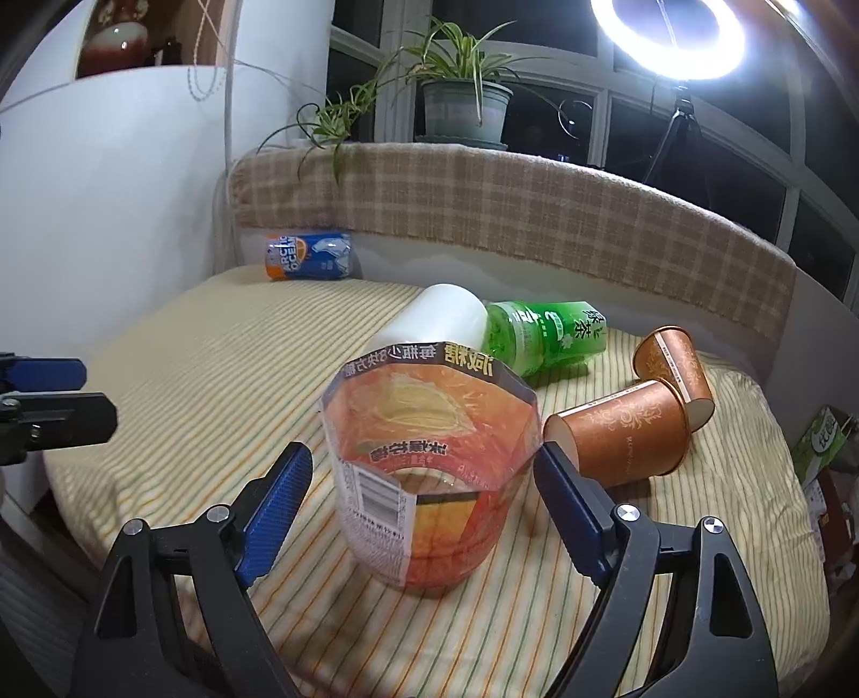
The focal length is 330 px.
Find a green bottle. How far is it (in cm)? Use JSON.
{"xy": [532, 337], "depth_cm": 24.7}
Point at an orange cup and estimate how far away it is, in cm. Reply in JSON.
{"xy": [631, 435], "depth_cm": 15.7}
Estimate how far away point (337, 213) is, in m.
0.437
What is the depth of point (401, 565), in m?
0.112
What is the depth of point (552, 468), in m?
0.095
